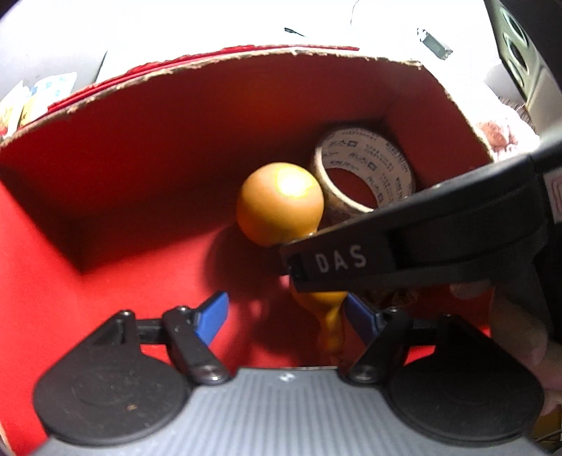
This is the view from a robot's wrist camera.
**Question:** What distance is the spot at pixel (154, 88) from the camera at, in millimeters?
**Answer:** About 103 millimeters.

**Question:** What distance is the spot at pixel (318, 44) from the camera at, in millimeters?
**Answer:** About 124 millimeters.

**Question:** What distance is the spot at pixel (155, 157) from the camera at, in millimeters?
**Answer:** About 150 millimeters.

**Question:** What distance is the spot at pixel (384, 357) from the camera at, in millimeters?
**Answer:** About 67 millimeters.

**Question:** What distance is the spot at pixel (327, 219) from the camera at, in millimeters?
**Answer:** About 192 millimeters.

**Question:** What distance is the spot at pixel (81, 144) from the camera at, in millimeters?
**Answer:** About 107 millimeters.

